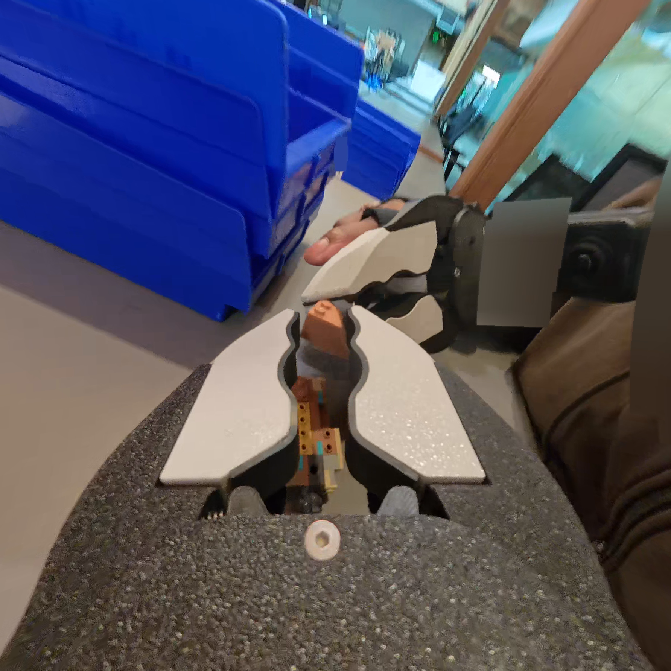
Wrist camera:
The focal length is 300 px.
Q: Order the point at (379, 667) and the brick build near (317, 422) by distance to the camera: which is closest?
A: the point at (379, 667)
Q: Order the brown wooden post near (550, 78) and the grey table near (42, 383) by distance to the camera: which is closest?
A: the grey table
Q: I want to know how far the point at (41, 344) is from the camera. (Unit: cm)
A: 17.1 centimeters
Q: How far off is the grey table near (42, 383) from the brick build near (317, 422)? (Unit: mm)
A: 153 millimeters
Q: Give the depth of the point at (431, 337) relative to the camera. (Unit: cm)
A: 19.1 centimeters
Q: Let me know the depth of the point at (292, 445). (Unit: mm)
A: 71 millimeters
